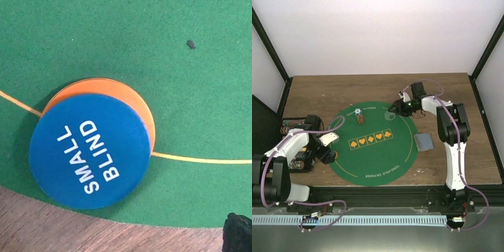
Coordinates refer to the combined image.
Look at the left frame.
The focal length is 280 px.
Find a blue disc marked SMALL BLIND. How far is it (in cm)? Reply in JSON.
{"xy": [89, 152], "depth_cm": 11.0}
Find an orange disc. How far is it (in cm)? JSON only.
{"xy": [117, 93], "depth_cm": 11.0}
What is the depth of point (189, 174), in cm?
13.0
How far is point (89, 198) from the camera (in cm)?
11.6
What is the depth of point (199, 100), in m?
0.120
